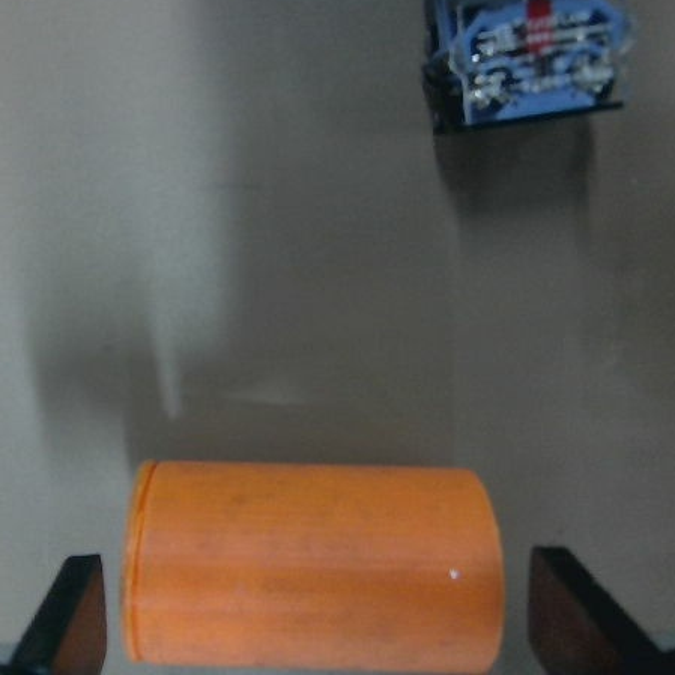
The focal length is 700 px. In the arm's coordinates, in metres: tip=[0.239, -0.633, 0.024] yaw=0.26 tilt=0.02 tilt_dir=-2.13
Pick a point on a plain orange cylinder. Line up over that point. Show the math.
Plain orange cylinder: at (311, 555)
Spot straight below the gripper: (310, 566)
Offset right in the image ~ -0.001 m
Offset up in the image ~ 0.009 m
Image right, in the arm's axes = (cos(yaw), sin(yaw)) = (cos(0.26), sin(0.26)) = (0.966, 0.257)
Image up, in the arm's axes = (-sin(yaw), cos(yaw)) = (-0.257, 0.966)
Move = offset right * image right + offset up * image up = -0.001 * (0.966, 0.257) + 0.009 * (-0.257, 0.966) = (-0.003, 0.008) m
Target = tip + move = (0.239, -0.633) + (-0.003, 0.008) = (0.236, -0.625) m
Distance to move = sqrt((-0.003)**2 + 0.008**2) = 0.009 m
Already lined up (within 0.02 m)? 0.009 < 0.02, so yes
